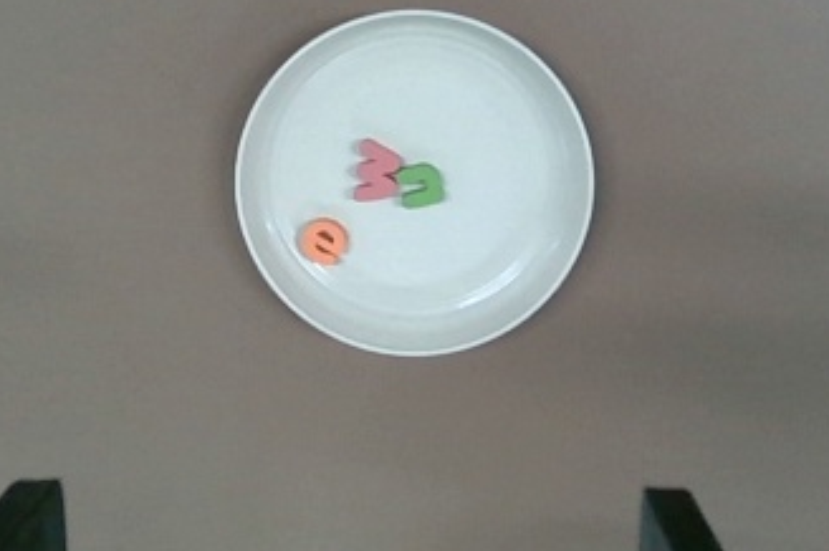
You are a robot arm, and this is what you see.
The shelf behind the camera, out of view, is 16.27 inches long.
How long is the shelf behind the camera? The shelf is 16.27 inches long.
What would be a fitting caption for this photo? Three foam-like letters on a plate
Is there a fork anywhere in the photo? No, there isn't.
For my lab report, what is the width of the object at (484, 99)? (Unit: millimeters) roughly 200mm
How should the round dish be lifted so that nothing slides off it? Keep it level and grip the rim
